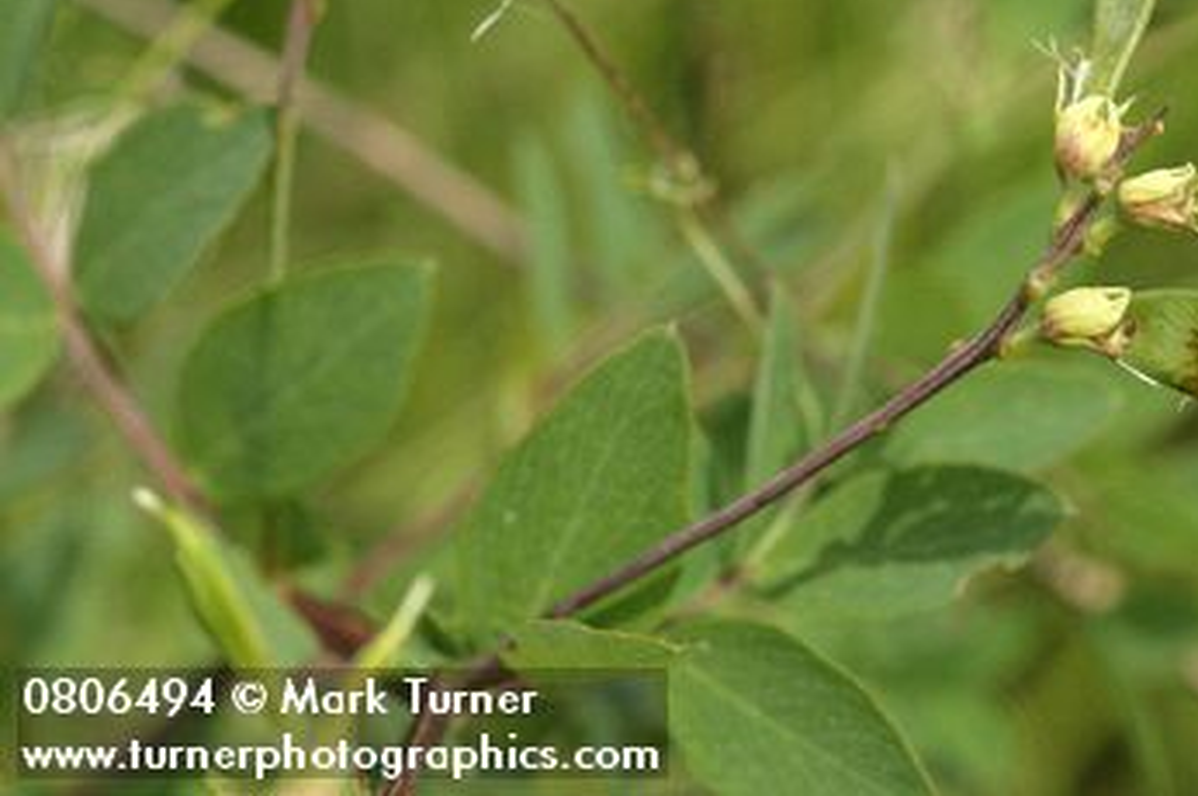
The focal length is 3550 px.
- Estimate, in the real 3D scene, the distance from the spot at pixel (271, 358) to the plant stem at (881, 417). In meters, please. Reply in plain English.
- About 0.077 meters apart.
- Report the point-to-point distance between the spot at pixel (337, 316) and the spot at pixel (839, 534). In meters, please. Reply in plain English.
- Close to 0.045 meters.
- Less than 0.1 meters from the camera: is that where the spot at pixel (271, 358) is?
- No
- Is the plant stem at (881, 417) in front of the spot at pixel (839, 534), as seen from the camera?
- Yes
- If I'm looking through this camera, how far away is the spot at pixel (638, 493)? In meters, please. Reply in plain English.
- Around 0.251 meters.
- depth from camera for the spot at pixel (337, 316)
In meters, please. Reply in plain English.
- That's 0.281 meters.
